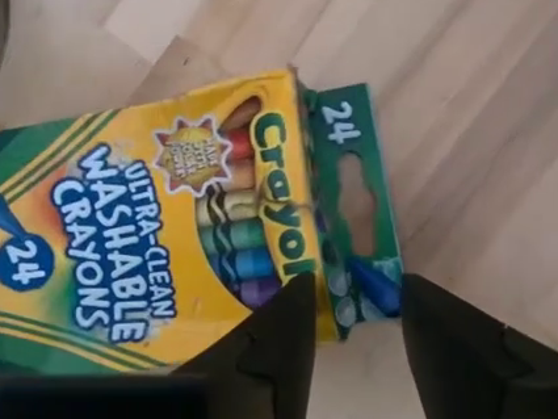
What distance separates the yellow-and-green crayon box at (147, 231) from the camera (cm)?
Close to 11.5 centimeters.
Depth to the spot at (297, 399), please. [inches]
About 3.1 inches.
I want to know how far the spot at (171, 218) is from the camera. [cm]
11.3 centimeters.
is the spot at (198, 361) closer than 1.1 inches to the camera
no
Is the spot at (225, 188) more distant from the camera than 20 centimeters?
no
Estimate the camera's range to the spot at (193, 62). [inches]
Approximately 5.5 inches.
